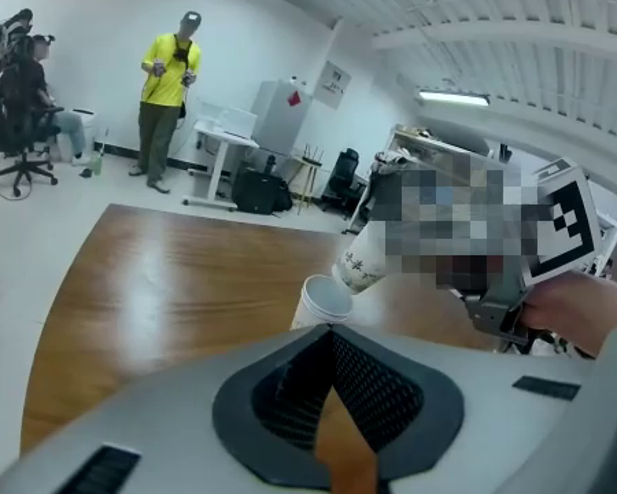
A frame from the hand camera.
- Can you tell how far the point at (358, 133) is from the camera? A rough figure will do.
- 10 ft
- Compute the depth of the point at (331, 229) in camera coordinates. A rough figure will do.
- 9 ft
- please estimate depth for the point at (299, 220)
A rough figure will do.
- 9 ft
